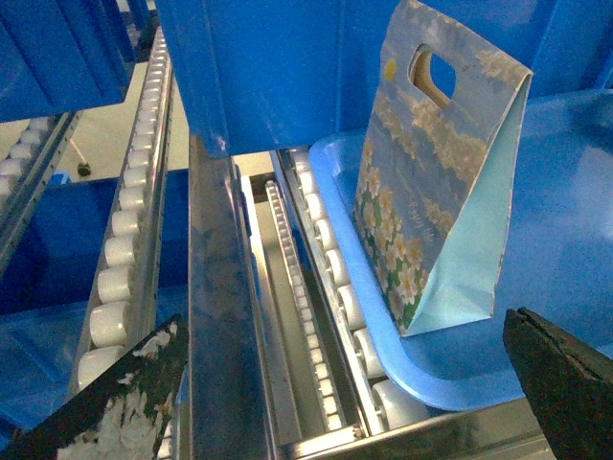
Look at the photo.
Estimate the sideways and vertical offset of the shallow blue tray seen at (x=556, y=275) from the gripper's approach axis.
15.9 cm to the right, then 9.0 cm down
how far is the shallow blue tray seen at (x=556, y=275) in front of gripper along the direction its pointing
13.9 cm
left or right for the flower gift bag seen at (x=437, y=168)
Right
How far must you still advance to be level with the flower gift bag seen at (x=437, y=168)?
9.9 cm
